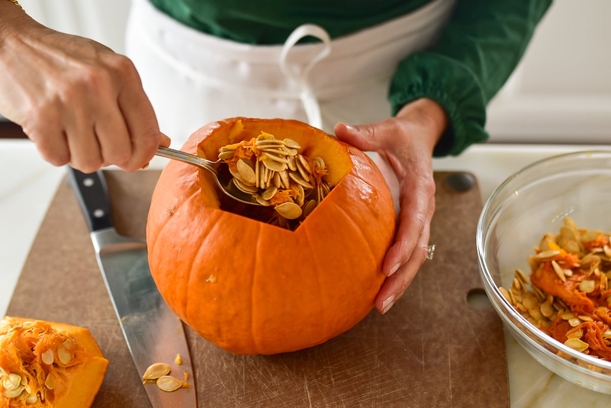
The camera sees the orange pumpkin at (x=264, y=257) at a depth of 69 cm.
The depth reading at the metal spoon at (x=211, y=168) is 73 cm.
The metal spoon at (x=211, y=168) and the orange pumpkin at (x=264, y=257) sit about 10 cm from each other.
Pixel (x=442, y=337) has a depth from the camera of 81 cm.
